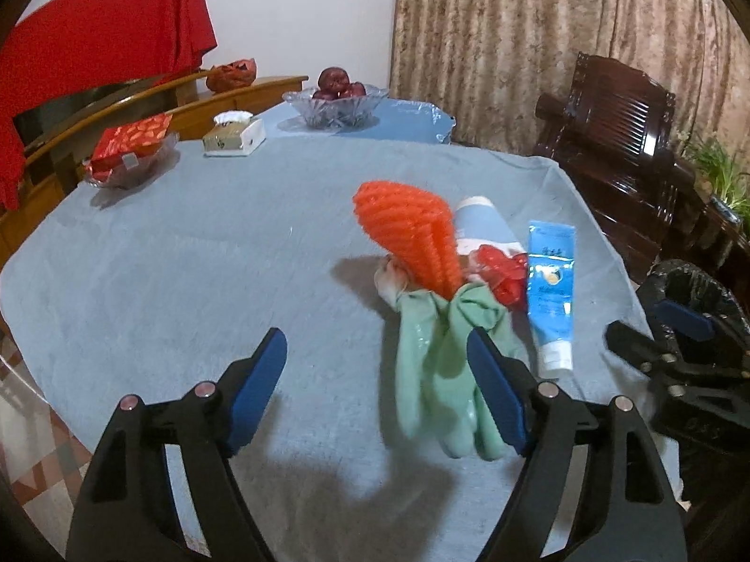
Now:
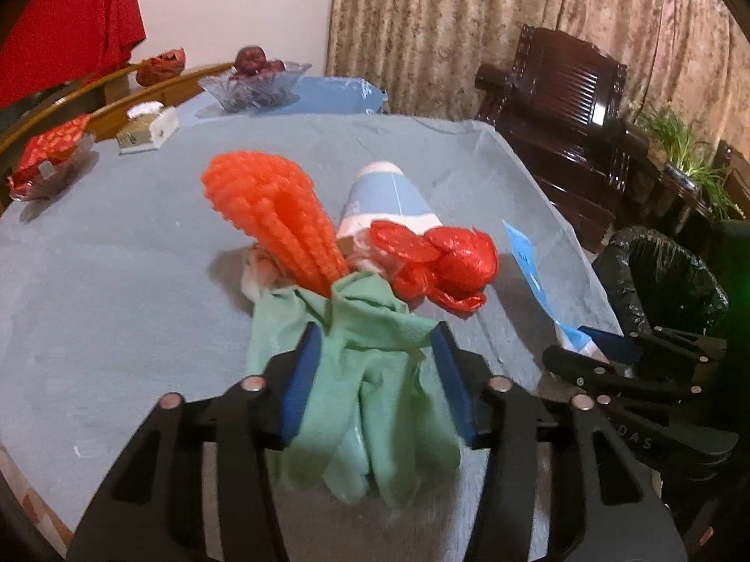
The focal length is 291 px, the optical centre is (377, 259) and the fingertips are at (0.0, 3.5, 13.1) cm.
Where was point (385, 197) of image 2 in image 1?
[484, 226]
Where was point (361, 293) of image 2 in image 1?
[475, 298]
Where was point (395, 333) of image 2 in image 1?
[499, 330]
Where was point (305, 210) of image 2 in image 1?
[448, 234]
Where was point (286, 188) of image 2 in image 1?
[440, 217]
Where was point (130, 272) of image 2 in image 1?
[247, 267]
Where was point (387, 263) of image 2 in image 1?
[490, 277]
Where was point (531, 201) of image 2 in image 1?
[589, 234]
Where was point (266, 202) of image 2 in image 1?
[428, 227]
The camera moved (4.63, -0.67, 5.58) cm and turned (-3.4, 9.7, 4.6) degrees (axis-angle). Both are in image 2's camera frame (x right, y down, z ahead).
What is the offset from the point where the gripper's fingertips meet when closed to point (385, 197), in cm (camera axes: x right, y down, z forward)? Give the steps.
Match in image 1: (484, 226)
Lens distortion: too large to triangulate
Estimated depth ≈ 22.0 cm
Right of the camera = (x − centre x) × depth / focal length = (385 − 377) × 22.0 / 291 = 0.6 cm
Down from the camera = (y − centre y) × depth / focal length = (197 − 259) × 22.0 / 291 = -4.7 cm
Offset = (right, down, depth) − fingertips = (0.6, -4.7, 22.0) − (0.0, 3.5, 13.1) = (0.6, -8.2, 8.9) cm
Between the fingers? no
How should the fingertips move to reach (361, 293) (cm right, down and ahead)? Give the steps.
Match in image 1: (475, 298)
Lens distortion: too large to triangulate
Estimated depth ≈ 15.3 cm
Right of the camera = (x − centre x) × depth / focal length = (361 − 377) × 15.3 / 291 = -0.8 cm
Down from the camera = (y − centre y) × depth / focal length = (293 − 259) × 15.3 / 291 = 1.8 cm
Offset = (right, down, depth) − fingertips = (-0.8, 1.8, 15.3) − (0.0, 3.5, 13.1) = (-0.8, -1.7, 2.2) cm
Between the fingers? no
